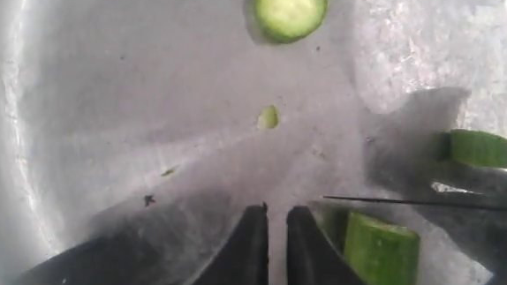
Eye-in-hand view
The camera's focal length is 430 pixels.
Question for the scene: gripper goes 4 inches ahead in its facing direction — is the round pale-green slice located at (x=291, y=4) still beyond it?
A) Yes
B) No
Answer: B)
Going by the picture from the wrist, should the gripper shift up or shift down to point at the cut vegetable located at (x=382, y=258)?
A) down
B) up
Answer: A)
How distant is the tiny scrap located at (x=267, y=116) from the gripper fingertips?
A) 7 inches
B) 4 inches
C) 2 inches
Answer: C)
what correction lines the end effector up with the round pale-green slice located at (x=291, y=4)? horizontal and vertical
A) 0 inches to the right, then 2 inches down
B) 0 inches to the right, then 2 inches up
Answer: B)
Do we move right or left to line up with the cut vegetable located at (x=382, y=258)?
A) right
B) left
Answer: A)
